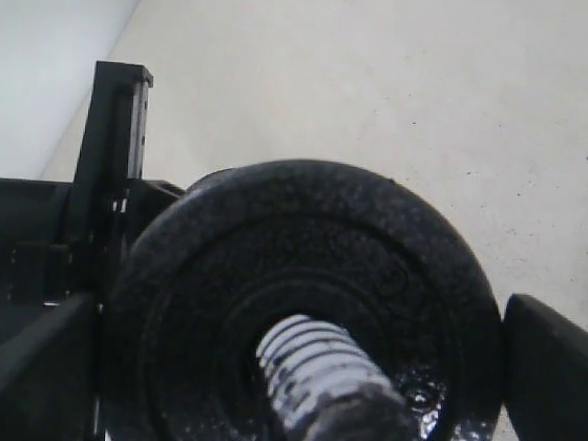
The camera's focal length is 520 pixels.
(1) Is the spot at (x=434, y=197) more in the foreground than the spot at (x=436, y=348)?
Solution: no
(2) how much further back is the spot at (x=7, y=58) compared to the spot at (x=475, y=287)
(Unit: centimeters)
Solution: 63.8
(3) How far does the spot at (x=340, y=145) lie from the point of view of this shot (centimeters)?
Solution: 38.8
